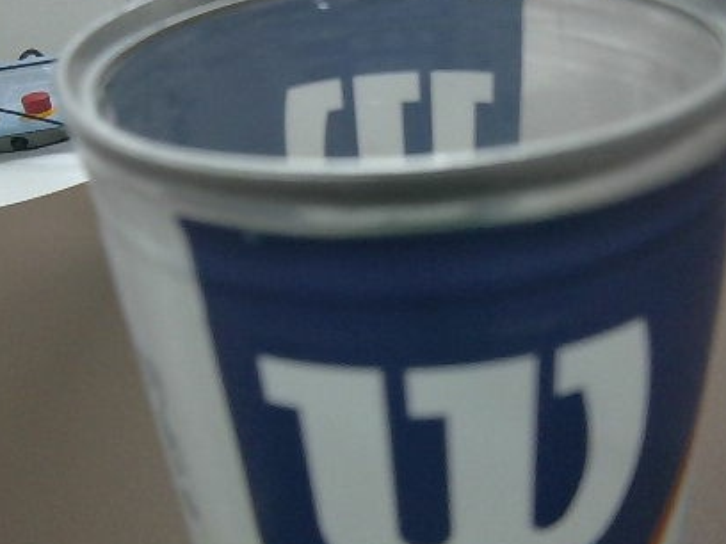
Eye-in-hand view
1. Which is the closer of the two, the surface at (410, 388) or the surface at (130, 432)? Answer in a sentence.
Depth-wise, of the surface at (410, 388) and the surface at (130, 432), the nearer is the surface at (410, 388).
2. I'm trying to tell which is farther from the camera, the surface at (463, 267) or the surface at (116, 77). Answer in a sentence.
From the camera's viewpoint, the farther of the surface at (463, 267) and the surface at (116, 77) is the surface at (116, 77).
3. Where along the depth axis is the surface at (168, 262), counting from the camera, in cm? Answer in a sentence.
The distance between the camera and the surface at (168, 262) comes out to 11.3 centimeters.
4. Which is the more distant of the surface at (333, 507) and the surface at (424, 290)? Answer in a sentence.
Of the surface at (333, 507) and the surface at (424, 290), the more distant from the viewpoint is the surface at (333, 507).
